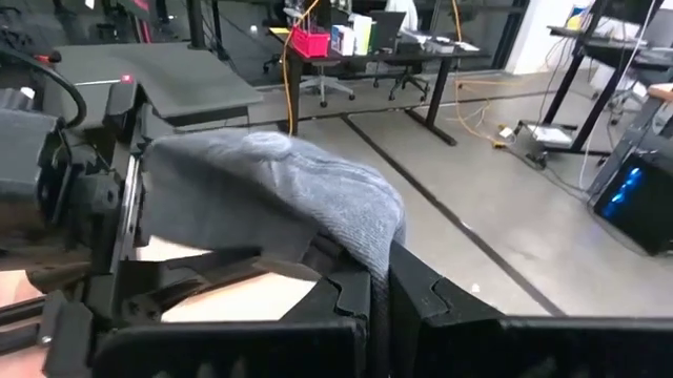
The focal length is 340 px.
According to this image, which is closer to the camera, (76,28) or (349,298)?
(349,298)

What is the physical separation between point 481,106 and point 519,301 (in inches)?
107.21

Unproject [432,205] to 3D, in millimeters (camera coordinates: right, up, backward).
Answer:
(599, -109, -2286)

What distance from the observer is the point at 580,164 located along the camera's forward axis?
288.2cm

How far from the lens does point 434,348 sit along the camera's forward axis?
0.054 metres

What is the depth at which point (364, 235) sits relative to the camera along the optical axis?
0.307ft

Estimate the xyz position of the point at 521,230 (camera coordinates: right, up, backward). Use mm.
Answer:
(1123, -263, -2145)

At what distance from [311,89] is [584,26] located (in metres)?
2.424

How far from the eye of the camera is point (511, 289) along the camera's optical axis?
1.743 metres

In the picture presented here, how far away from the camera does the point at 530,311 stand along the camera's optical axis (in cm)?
164.2

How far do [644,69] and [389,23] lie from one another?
6.141 ft

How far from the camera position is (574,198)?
249.1cm

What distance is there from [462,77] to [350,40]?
117.35 inches

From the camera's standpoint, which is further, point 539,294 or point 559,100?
point 559,100

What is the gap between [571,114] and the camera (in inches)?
141.14

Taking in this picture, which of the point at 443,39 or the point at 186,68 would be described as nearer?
the point at 186,68

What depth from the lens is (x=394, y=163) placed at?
2.699 metres

